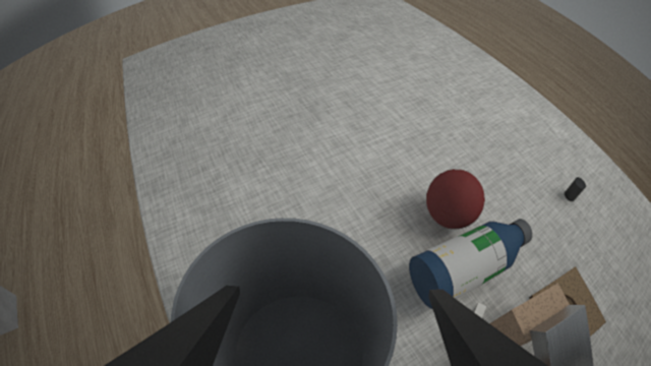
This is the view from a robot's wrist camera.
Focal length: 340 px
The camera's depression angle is 53 deg.
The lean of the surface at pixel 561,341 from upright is 68 deg.
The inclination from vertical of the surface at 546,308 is 90 deg.
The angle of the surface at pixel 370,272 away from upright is 0 deg.
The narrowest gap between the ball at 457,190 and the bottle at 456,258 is 6 millimetres.
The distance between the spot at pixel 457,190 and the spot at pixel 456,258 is 73 millimetres.
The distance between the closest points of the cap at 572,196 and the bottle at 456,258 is 134 millimetres.
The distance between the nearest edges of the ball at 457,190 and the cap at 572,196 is 165 millimetres.
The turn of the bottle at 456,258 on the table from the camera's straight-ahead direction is 68 deg.
